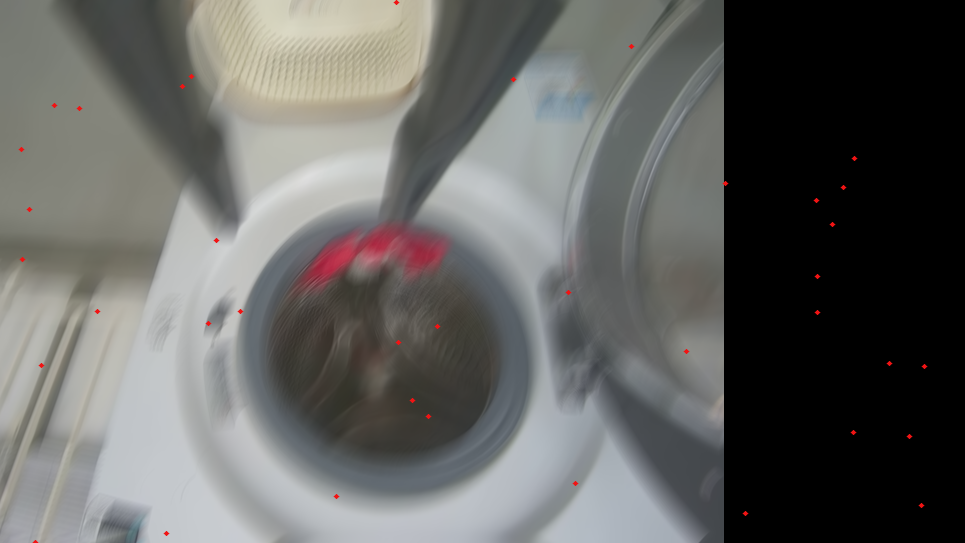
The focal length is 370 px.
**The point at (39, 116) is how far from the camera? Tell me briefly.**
75.1 centimeters, roughly.

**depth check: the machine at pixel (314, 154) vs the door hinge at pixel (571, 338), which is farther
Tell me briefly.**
Probably the machine.

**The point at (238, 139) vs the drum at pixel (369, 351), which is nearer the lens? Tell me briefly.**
That's the point at (238, 139).

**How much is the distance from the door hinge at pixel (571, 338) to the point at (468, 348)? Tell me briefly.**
roughly 40.0 centimeters

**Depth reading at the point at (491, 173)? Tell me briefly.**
About 51.8 centimeters from the camera.

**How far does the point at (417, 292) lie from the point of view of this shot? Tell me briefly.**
The camera is 86.9 centimeters from the point at (417, 292).

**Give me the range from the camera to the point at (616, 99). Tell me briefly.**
It's 30.3 centimeters away.

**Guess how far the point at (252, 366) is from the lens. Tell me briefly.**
43.7 centimeters.

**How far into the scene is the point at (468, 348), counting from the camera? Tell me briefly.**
The camera is 83.0 centimeters from the point at (468, 348).

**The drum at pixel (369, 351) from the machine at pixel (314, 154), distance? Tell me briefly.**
45.0 centimeters

